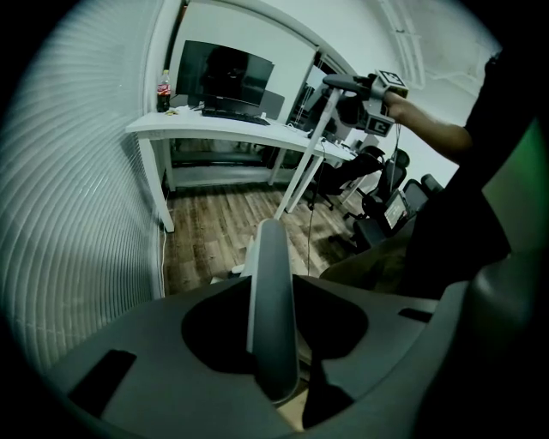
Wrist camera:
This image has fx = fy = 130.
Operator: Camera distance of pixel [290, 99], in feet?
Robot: Looks like 3.7 ft.
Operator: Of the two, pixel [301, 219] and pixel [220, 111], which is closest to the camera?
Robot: Pixel [220, 111], I think.
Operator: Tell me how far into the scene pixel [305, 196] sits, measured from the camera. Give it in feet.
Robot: Estimated at 5.7 ft.
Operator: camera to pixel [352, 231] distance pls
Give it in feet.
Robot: That's 5.2 ft.
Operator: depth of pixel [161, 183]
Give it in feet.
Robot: Close to 3.1 ft.
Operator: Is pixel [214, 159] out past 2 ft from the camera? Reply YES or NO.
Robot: YES
